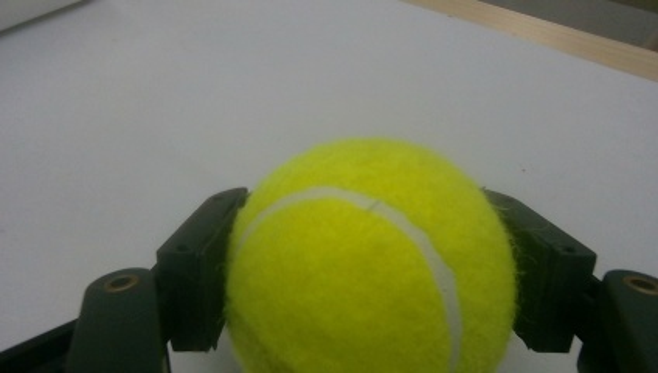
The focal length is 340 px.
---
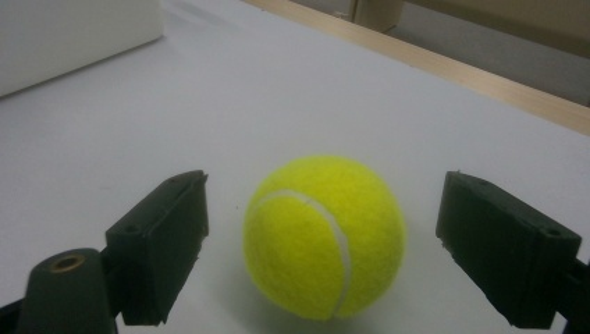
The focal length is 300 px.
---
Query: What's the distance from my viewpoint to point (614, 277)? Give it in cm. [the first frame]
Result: About 6 cm from the camera.
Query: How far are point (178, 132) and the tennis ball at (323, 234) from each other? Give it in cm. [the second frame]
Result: ~16 cm
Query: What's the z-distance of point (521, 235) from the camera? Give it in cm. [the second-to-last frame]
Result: The camera is 8 cm from point (521, 235).
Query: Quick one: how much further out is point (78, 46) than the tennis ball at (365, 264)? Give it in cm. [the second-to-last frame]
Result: Point (78, 46) sits 14 cm further back.
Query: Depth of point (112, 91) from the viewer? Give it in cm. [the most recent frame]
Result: Approximately 24 cm.
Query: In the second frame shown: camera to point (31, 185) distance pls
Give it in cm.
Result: Point (31, 185) sits about 18 cm away.
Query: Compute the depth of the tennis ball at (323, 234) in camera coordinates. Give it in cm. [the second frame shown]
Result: About 10 cm from the camera.
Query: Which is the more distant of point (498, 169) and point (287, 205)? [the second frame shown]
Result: Probably point (498, 169).
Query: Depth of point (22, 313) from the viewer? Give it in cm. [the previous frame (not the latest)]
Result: 11 cm from the camera.
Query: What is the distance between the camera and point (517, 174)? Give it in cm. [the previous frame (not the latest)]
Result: Roughly 15 cm.
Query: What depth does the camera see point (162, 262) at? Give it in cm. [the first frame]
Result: It's 6 cm away.
